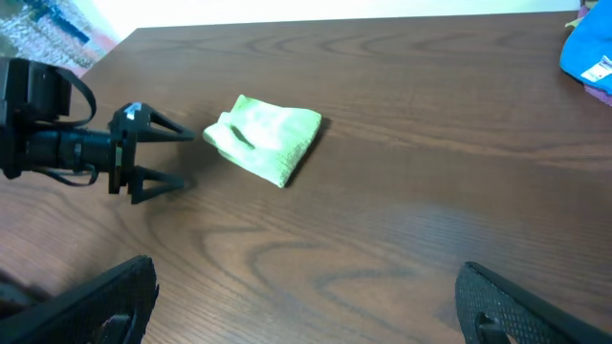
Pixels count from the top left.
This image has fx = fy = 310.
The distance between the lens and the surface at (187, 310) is 0.387 m.
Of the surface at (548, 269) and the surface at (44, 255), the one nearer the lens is the surface at (548, 269).
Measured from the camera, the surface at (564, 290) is 0.299 m away.
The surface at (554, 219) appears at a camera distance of 0.339 m.
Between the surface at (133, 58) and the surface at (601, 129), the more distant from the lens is the surface at (133, 58).
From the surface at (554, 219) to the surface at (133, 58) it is 1.004 m.
